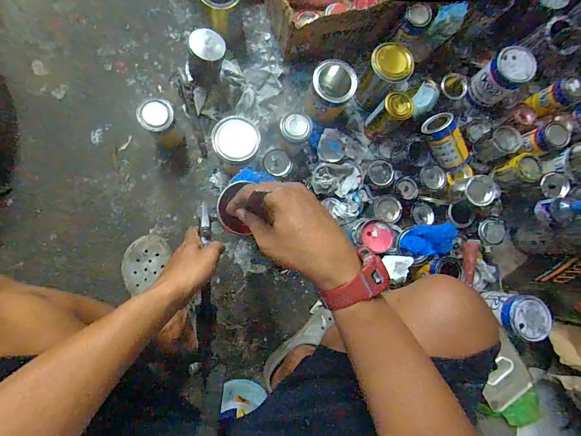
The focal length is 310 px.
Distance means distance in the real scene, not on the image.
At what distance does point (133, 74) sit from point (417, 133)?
743 mm

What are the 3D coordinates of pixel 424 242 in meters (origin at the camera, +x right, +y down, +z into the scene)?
(0.314, 0.059, 0.718)

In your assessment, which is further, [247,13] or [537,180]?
[247,13]

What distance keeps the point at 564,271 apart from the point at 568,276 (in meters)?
0.014

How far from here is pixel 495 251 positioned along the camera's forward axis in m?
0.886

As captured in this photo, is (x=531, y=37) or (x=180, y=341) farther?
(x=531, y=37)

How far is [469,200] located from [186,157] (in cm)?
71.0

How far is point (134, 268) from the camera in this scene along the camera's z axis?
68.9 centimetres

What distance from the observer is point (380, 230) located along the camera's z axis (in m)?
0.721

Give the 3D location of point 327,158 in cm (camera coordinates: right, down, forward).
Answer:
(9.5, -15.2, 78.8)

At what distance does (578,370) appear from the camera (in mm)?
662

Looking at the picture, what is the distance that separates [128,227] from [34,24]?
56.1cm

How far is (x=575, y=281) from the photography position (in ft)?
2.287

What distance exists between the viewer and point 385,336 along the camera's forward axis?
0.310 meters

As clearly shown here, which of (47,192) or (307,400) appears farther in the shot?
(47,192)

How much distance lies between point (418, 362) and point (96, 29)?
101.2 centimetres

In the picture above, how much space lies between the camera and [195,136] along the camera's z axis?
0.785m

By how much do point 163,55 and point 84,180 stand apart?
37.8cm

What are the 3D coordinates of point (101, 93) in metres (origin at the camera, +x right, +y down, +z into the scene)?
(-0.480, -0.316, 0.776)

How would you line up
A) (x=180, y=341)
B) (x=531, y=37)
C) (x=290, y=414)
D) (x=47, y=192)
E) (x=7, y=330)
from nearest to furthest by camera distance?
1. (x=7, y=330)
2. (x=290, y=414)
3. (x=180, y=341)
4. (x=47, y=192)
5. (x=531, y=37)

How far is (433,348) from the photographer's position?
1.157 feet

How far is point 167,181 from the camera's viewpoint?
0.772 meters

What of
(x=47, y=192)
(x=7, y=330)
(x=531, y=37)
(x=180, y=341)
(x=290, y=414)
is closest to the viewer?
(x=7, y=330)
